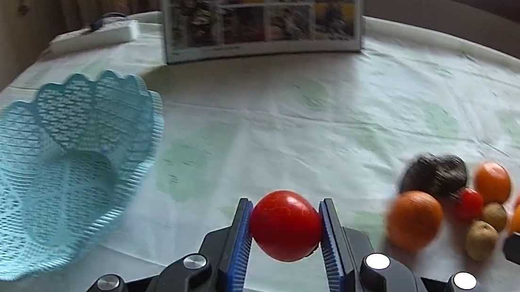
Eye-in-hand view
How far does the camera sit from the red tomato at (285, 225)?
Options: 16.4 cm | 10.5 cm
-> 10.5 cm
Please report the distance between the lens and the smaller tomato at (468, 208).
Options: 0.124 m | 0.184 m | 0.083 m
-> 0.184 m
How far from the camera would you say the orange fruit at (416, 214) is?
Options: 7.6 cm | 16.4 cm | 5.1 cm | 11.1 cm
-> 16.4 cm
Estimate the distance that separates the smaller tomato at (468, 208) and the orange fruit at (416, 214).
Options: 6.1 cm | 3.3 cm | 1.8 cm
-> 6.1 cm
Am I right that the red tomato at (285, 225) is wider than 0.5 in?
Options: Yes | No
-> Yes
